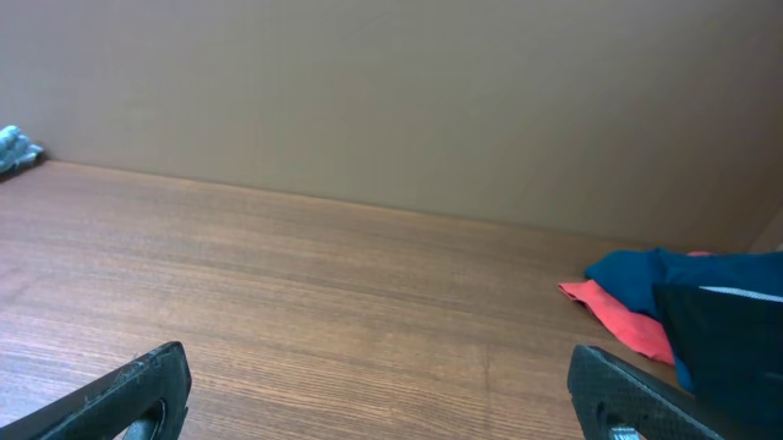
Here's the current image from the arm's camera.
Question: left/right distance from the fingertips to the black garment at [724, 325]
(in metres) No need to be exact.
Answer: 0.30 right

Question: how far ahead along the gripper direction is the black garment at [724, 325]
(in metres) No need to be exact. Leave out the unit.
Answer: 0.21

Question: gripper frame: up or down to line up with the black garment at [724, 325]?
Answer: down

